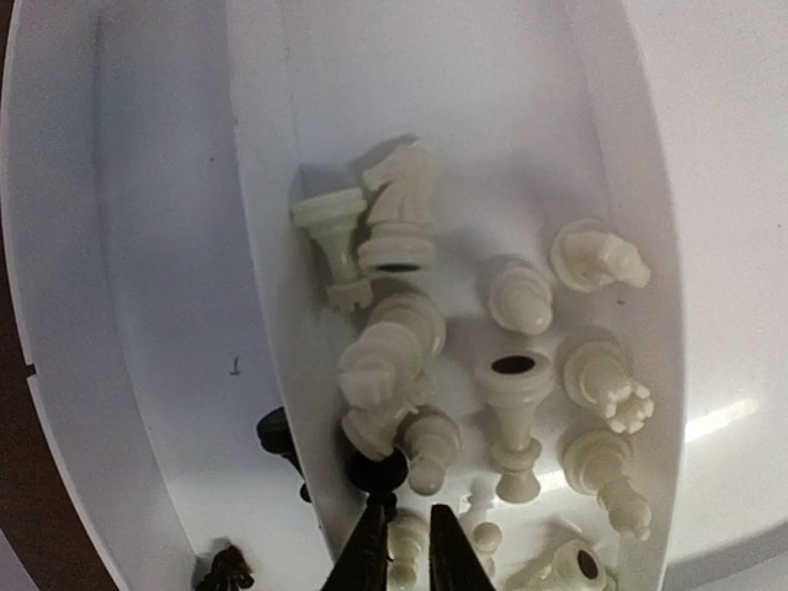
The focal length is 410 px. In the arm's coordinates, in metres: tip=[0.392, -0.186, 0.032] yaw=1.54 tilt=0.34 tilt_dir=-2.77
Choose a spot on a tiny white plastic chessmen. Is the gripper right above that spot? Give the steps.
Tiny white plastic chessmen: pixel (592, 257)
Spot straight below the gripper: (417, 485)
Error right in the picture ≈ 0.037 m
Error up in the picture ≈ 0.065 m
Picture right, in the arm's axes = (cos(yaw), sin(yaw)) = (cos(1.54), sin(1.54)) = (0.031, 1.000)
Picture up, in the arm's axes = (-sin(yaw), cos(yaw)) = (-1.000, 0.031)
Move = error right · picture right + error up · picture up = 0.037 · (0.031, 1.000) + 0.065 · (-1.000, 0.031) = (-0.064, 0.039) m
New position = tip + move = (0.392, -0.186) + (-0.064, 0.039) = (0.328, -0.147) m
Distance to move = √((-0.064)² + 0.039²) = 0.075 m
Lined up (within 0.02 m)? 0.075 ≥ 0.02, so no
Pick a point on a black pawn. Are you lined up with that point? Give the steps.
Black pawn: pixel (275, 436)
Spot straight below the gripper: (417, 485)
Error right in the picture ≈ -0.035 m
Error up in the picture ≈ 0.020 m
Picture right, in the arm's axes = (cos(yaw), sin(yaw)) = (cos(1.54), sin(1.54)) = (0.031, 1.000)
Picture up, in the arm's axes = (-sin(yaw), cos(yaw)) = (-1.000, 0.031)
Move = error right · picture right + error up · picture up = -0.035 · (0.031, 1.000) + 0.020 · (-1.000, 0.031) = (-0.021, -0.034) m
New position = tip + move = (0.392, -0.186) + (-0.021, -0.034) = (0.371, -0.220) m
Distance to move = √((-0.021)² + (-0.034)²) = 0.040 m
Lined up (within 0.02 m)? 0.040 ≥ 0.02, so no
